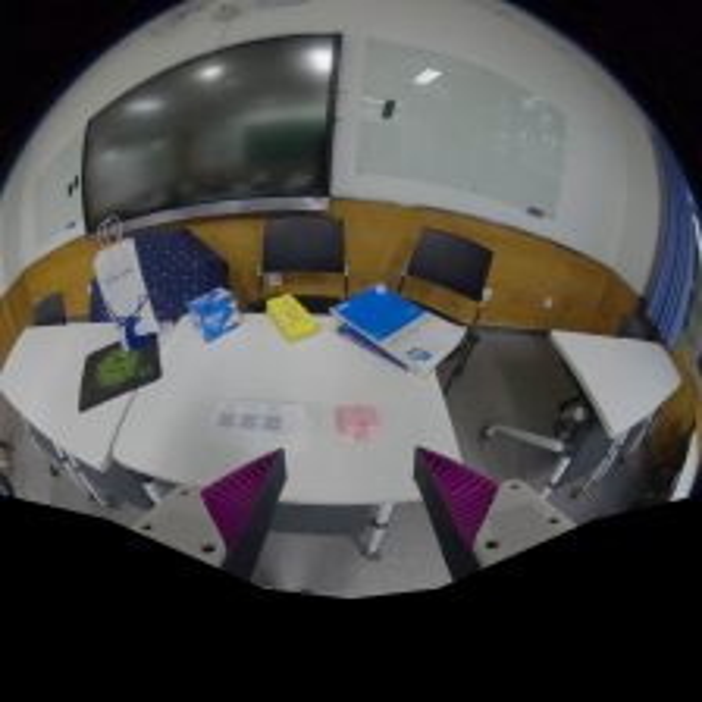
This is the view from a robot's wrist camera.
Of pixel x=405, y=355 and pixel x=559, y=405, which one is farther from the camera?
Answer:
The farther one is pixel x=559, y=405.
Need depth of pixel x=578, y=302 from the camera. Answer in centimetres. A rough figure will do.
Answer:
Approximately 192 cm.
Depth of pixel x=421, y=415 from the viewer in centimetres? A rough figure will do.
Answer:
The depth is 53 cm.
